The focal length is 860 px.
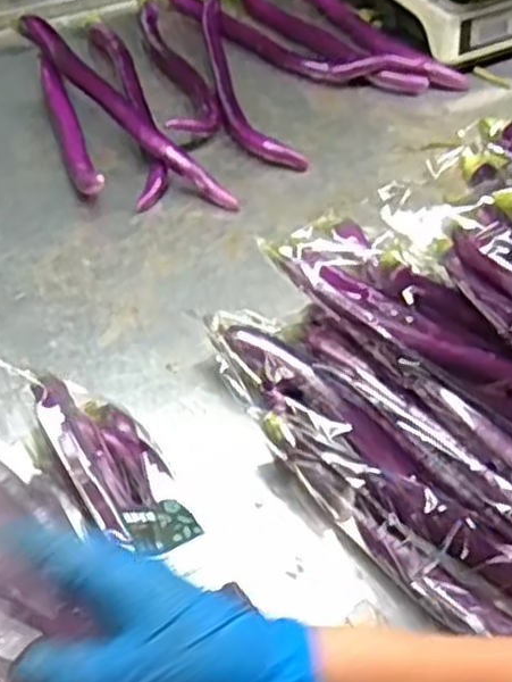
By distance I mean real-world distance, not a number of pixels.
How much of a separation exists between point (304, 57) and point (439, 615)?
0.814 m

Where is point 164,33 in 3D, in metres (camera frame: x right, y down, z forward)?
(-0.120, -0.396, 1.170)

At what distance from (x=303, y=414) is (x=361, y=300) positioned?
0.102m

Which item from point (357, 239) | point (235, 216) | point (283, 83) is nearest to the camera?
point (357, 239)

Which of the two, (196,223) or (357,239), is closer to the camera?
(357,239)

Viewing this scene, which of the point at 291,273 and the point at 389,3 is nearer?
the point at 291,273

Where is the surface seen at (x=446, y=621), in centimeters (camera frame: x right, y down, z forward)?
(13.6, 20.0, 59.7)

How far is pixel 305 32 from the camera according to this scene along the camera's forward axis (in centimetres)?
122.6

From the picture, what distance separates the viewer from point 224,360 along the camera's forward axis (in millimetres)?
725

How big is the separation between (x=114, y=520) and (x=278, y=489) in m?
0.196

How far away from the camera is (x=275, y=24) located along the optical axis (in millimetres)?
1246

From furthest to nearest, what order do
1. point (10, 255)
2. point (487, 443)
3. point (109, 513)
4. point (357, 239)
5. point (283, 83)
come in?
point (283, 83), point (10, 255), point (357, 239), point (487, 443), point (109, 513)

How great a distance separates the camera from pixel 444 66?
1.155 meters

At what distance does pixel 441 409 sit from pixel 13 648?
409 mm

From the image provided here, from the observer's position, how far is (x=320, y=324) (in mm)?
764

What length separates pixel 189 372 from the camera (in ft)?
2.548

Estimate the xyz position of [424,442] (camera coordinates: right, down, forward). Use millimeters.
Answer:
(136, 83, 691)

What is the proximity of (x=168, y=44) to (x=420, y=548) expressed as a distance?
780 millimetres

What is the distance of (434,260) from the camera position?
69.6 centimetres

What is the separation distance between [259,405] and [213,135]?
1.418ft

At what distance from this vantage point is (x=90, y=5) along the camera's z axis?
4.002 ft

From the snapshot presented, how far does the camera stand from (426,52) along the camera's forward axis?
120.3 centimetres

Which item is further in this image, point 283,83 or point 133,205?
point 283,83
